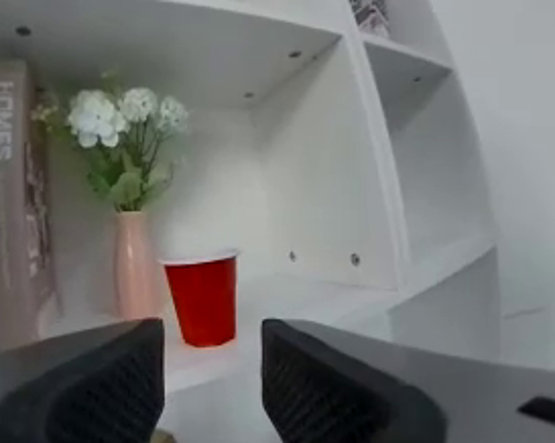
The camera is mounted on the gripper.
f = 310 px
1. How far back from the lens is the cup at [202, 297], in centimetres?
It's roughly 24.6 centimetres from the lens.
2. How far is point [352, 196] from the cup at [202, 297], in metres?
Somewhere around 0.222 metres.
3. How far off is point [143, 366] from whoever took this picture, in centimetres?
Point [143, 366] sits about 8.8 centimetres away.
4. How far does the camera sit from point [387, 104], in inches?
About 24.4 inches from the camera.
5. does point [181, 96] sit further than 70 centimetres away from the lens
no
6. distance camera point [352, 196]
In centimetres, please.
Point [352, 196] sits about 37.9 centimetres away.
